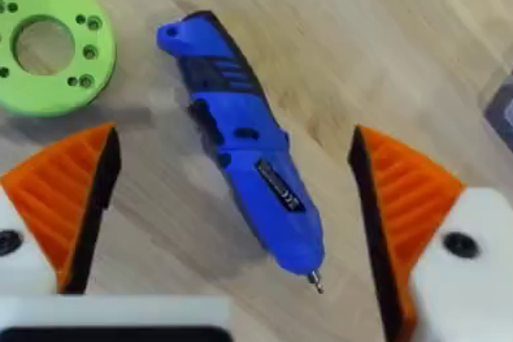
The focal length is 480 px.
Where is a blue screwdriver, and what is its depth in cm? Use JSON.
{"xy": [247, 167], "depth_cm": 31.3}
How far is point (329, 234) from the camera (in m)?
0.386
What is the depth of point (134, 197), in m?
0.334
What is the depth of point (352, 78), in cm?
39.4
